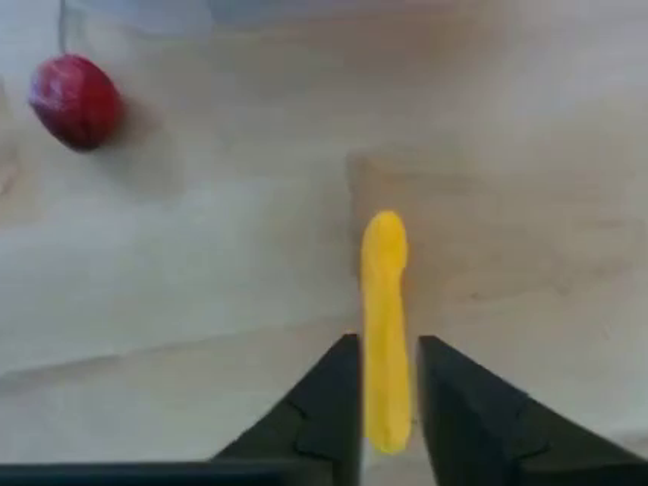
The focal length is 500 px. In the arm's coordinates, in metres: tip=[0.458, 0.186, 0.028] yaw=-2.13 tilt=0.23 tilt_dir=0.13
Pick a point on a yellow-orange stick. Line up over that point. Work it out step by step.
Yellow-orange stick: pixel (387, 322)
Going straight down, the gripper lands at: (408, 325)
Error right in the picture ≈ -0.006 m
Error up in the picture ≈ 0.001 m
Picture right, in the arm's axes = (cos(yaw), sin(yaw)) = (cos(-2.13), sin(-2.13)) = (-0.531, -0.848)
Picture up, in the arm's axes = (-sin(yaw), cos(yaw)) = (0.848, -0.531)
Move = error right × picture right + error up × picture up = -0.006 × (-0.531, -0.848) + 0.001 × (0.848, -0.531) = (0.004, 0.005) m
New position = tip + move = (0.458, 0.186) + (0.004, 0.005) = (0.462, 0.191) m
Distance to move = √(0.004² + 0.005²) = 0.006 m
Lined up before the move (within 0.02 m)? 0.006 < 0.02, so yes
